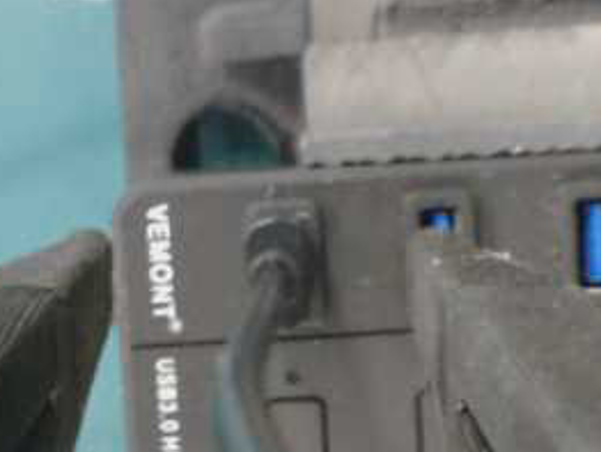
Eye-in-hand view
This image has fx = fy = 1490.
Question: Check whether the distance from the camera to the USB near (281,244) exceeds 10 inches.
Answer: No

Question: At what distance from the camera does point (439,81) appear? No need to be exact. Tell me briefly.
Answer: Maybe 8 inches.

Question: How far away from the viewer does point (28,299) sit? No need to be exact. Tell me briefly.
Answer: Close to 5 inches.

